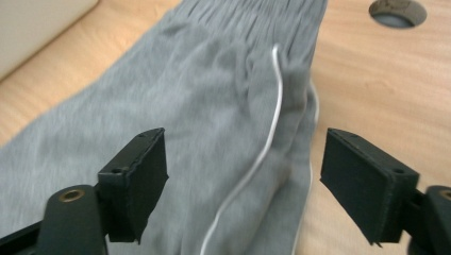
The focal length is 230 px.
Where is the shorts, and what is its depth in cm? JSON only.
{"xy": [176, 106], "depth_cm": 18.6}
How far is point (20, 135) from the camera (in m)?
0.20
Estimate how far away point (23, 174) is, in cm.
17.8
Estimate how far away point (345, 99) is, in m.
0.18
